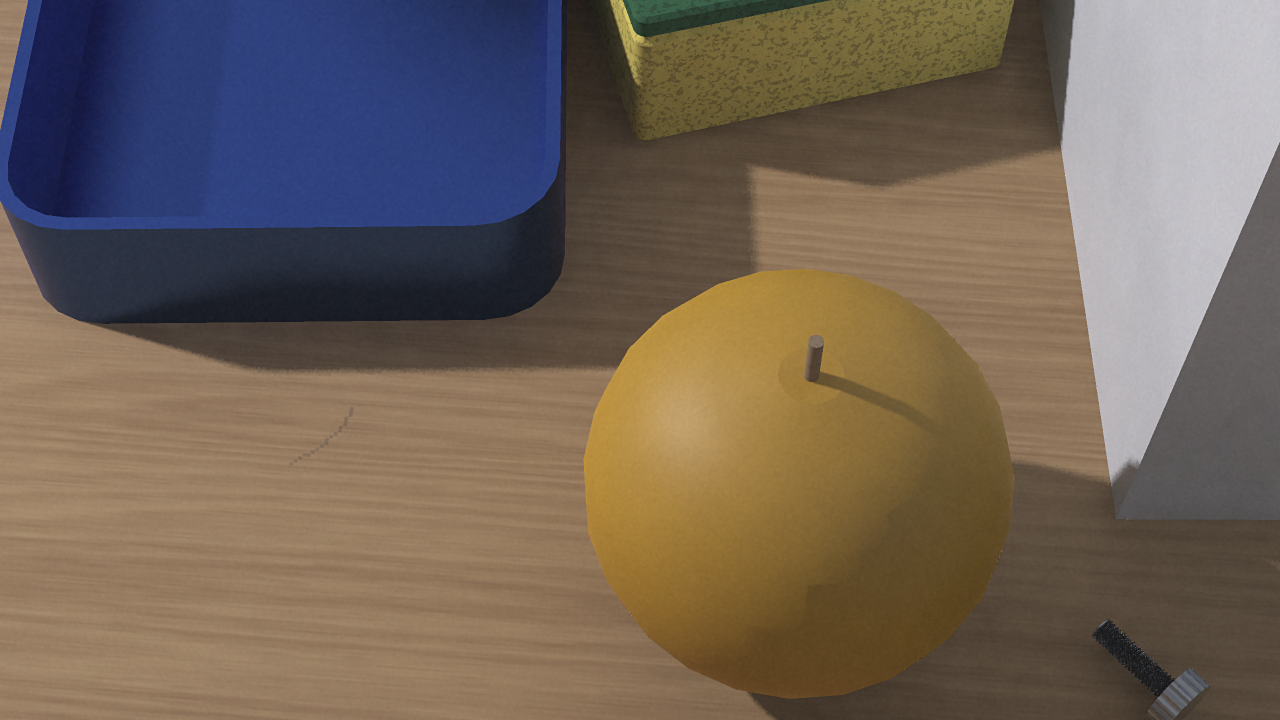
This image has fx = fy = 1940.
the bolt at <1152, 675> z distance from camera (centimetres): 35.7
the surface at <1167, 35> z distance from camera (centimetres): 34.8
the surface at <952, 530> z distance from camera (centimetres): 31.8
